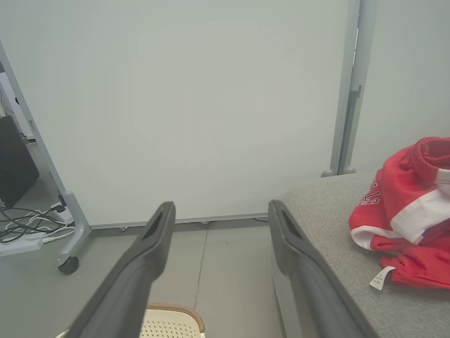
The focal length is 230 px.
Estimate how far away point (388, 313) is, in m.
0.240
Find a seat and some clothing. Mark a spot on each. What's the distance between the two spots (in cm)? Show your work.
Seat: at (331, 225), depth ≈ 37.5 cm
Clothing: at (439, 211), depth ≈ 23.2 cm
Offset in the image plane ≈ 5.8 cm
Depth offset = 37.5 - 23.2 = 14.3 cm
Straight-line distance = sqrt(offset in the image plane^2 + depth offset^2) = sqrt(5.8^2 + 14.3^2) = 15.4 cm
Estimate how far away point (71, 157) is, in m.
0.785
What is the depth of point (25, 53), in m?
0.628
